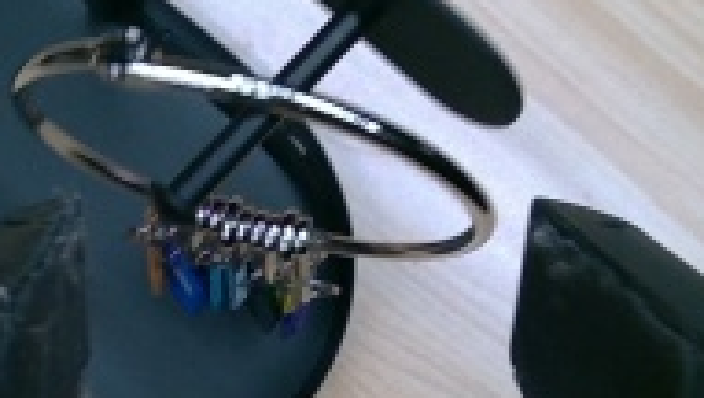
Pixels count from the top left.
1. Taking 20cm as the threshold, is the surface at [101, 211] beyond it from the camera?
[A] No
[B] Yes
B
2. does the surface at [71, 16] sit closer to the lens than the surface at [702, 38] does
[A] No
[B] Yes
B
3. What's the distance from my viewpoint to the surface at [569, 182]?
[A] 66.4cm
[B] 15.9cm
[C] 32.5cm
[D] 135.6cm
C
4. Looking at this photo, what's the depth of the surface at [175, 38]?
[A] 29.8cm
[B] 20.3cm
A
5. how far the surface at [702, 38] from the surface at [573, 163]
[A] 12.6cm
[B] 21.5cm
[C] 36.7cm
[D] 7.4cm
D
6. Report the depth value at the surface at [573, 163].
[A] 32.6cm
[B] 53.7cm
[C] 145.9cm
[D] 88.6cm
A
